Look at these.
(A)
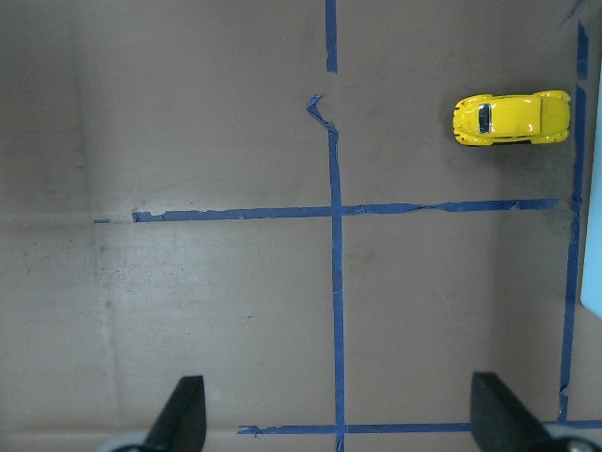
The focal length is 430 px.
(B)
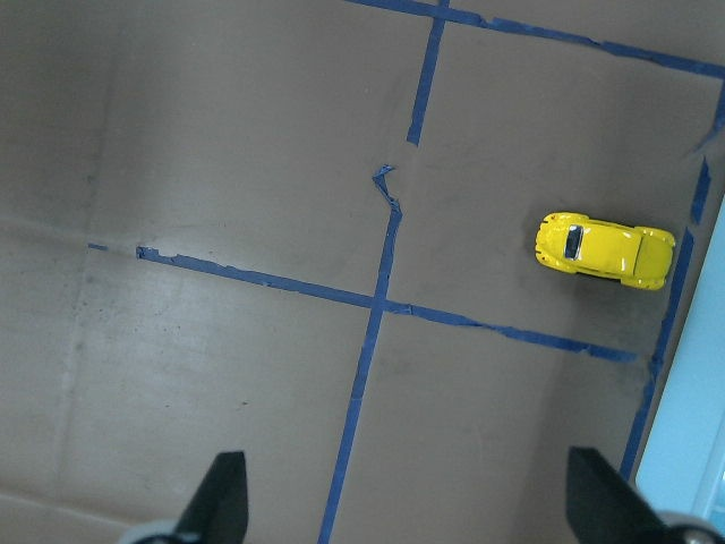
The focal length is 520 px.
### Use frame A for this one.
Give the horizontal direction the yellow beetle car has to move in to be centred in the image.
left

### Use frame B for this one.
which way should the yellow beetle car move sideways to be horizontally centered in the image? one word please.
left

